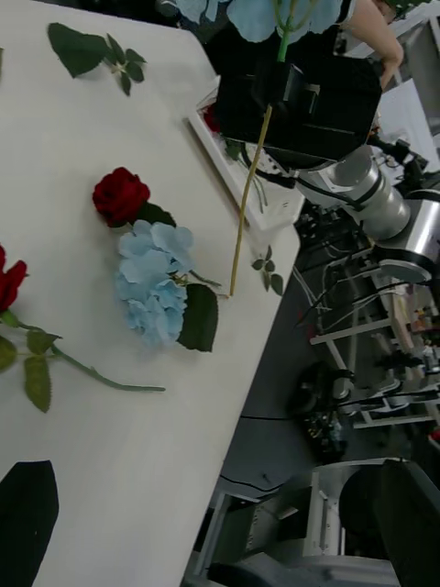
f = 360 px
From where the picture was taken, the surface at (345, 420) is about 299.9 cm away.
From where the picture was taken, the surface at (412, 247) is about 53.0 cm away.
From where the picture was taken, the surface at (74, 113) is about 53.3 cm away.
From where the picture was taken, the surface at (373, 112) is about 24.5 cm away.
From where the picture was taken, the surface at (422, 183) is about 112.2 cm away.
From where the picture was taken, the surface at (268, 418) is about 220.6 cm away.
